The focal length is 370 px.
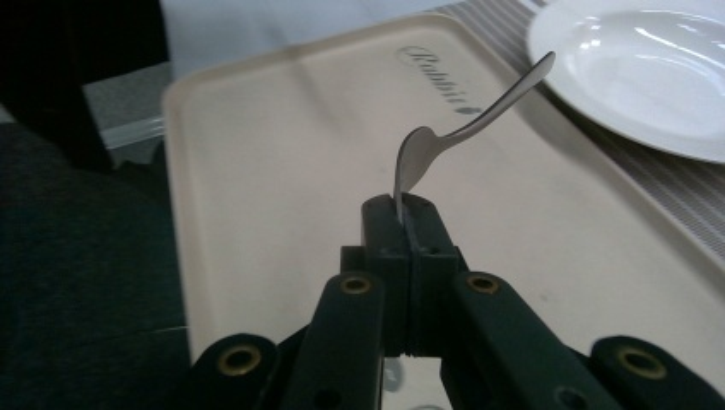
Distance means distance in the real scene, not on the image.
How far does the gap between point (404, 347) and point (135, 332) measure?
0.573ft

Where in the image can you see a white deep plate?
[648,69]

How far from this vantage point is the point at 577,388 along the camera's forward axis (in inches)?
1.89

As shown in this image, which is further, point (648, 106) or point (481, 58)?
point (481, 58)

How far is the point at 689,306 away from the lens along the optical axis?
0.629ft

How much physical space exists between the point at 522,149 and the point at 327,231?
5.81 inches

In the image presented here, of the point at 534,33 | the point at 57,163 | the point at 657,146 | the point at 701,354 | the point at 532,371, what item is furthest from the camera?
the point at 534,33

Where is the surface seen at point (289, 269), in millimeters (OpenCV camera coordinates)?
(-42, 37, 215)

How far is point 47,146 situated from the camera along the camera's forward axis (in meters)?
0.27

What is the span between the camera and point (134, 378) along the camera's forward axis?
0.600ft

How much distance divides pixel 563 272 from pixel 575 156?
0.09m

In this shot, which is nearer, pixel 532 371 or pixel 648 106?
pixel 532 371

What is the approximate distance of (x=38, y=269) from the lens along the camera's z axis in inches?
7.97

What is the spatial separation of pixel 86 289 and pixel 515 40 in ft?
1.24

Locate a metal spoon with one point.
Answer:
(465,132)

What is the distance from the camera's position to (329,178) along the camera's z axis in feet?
0.83

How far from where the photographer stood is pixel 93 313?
0.640 ft

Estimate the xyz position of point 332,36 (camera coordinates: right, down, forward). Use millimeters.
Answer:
(-26, -151, 332)

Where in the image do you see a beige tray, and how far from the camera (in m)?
[282, 154], 0.267 m

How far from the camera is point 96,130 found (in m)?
0.45
